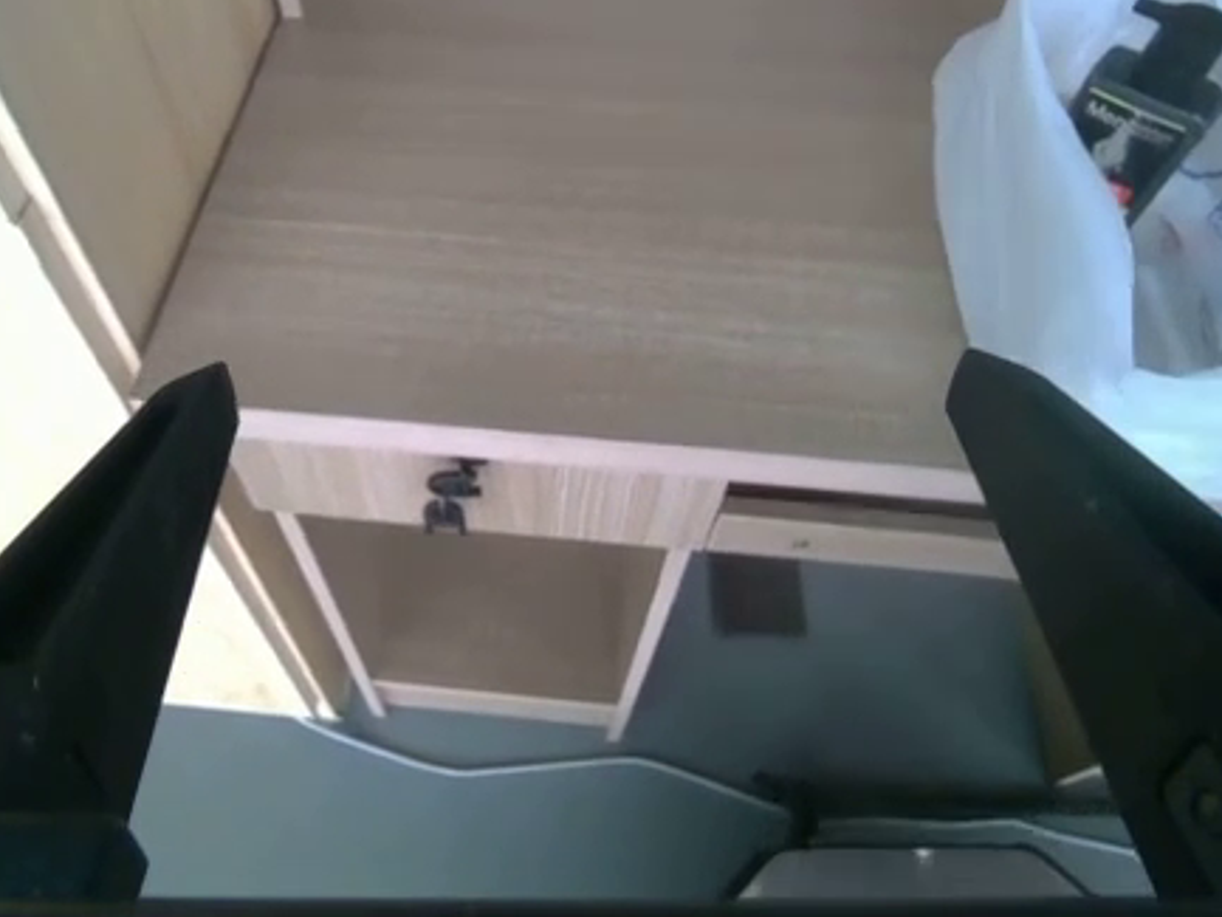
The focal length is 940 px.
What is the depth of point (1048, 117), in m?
0.40
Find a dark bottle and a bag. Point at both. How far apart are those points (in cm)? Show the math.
Dark bottle: pixel (1152, 100), depth ~ 44.7 cm
Bag: pixel (1214, 328), depth ~ 47.9 cm
Difference across the image ~ 12.1 cm
Depth difference = 47.9 - 44.7 = 3.2 cm
Straight-line distance = sqrt(difference across the image**2 + depth difference**2) = sqrt(12.1**2 + 3.2**2) = 12.5 cm
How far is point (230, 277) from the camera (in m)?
0.51
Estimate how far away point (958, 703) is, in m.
1.08
